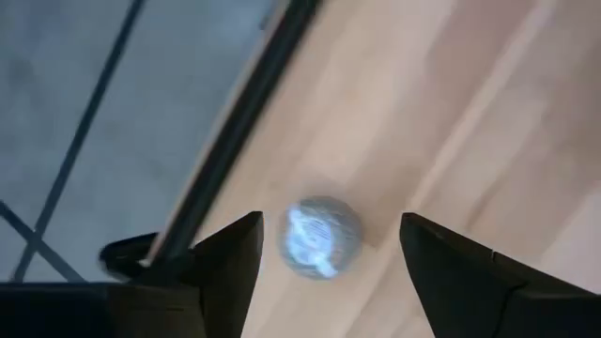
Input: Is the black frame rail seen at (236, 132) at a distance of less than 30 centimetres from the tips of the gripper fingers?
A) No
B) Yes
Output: B) Yes
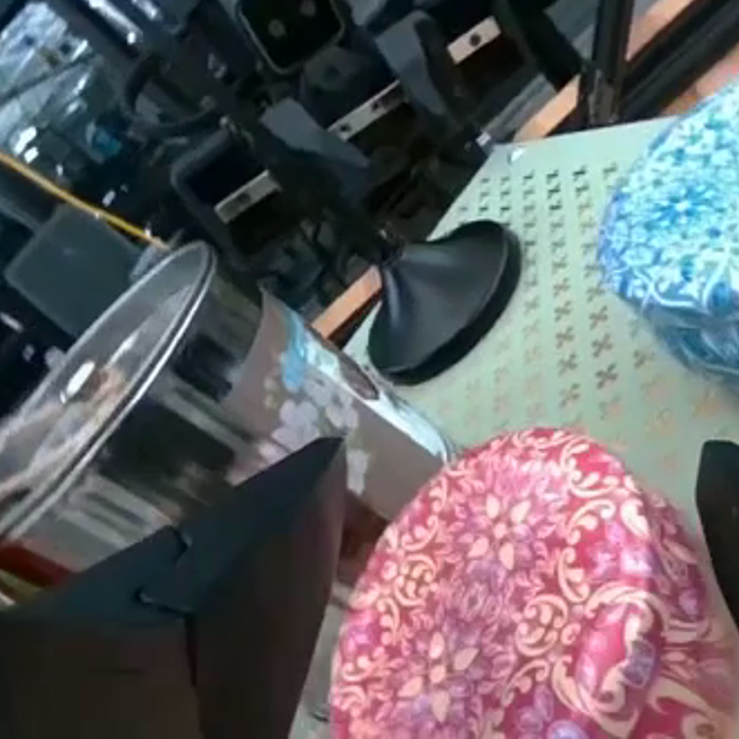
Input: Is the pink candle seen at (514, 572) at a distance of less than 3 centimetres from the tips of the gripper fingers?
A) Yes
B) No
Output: A) Yes
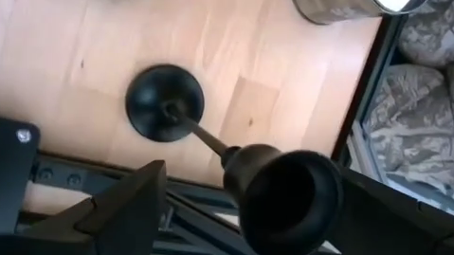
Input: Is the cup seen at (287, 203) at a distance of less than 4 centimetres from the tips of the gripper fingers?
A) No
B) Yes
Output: B) Yes
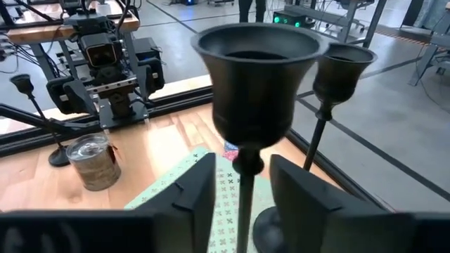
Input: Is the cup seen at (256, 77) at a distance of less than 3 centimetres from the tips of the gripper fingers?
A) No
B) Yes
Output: A) No
